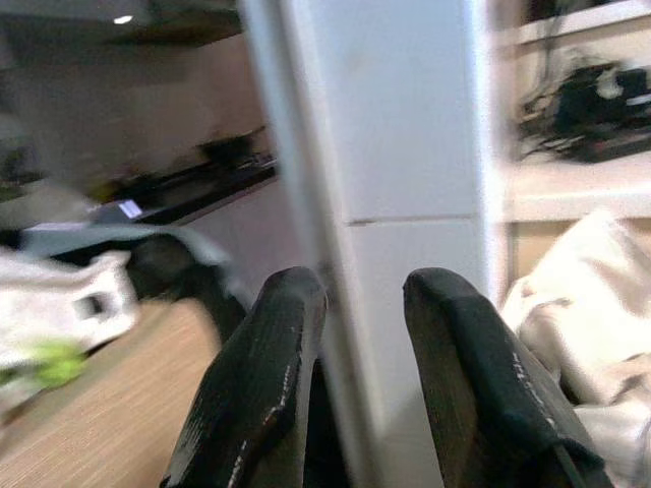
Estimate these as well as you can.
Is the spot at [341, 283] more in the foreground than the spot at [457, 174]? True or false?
false
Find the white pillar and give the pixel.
[396, 153]
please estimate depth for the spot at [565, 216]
~52cm
